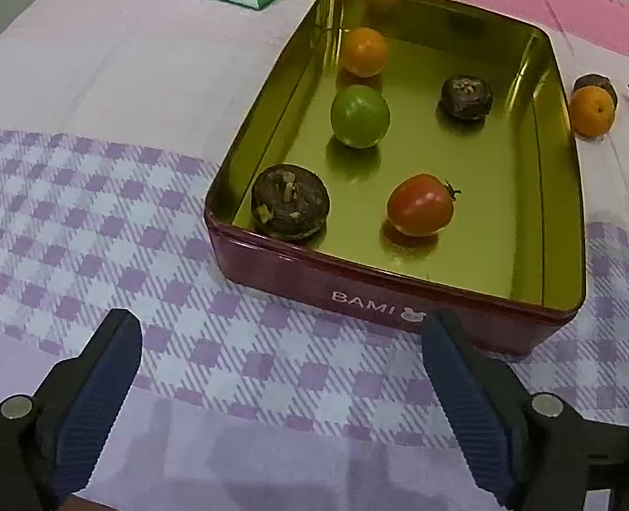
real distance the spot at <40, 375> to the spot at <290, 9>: 34.3 cm
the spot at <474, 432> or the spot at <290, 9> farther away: the spot at <290, 9>
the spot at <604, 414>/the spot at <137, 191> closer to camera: the spot at <604, 414>
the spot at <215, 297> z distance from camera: 21.7 cm
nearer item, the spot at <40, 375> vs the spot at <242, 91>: the spot at <40, 375>
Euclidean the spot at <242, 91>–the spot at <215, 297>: 15.2 cm
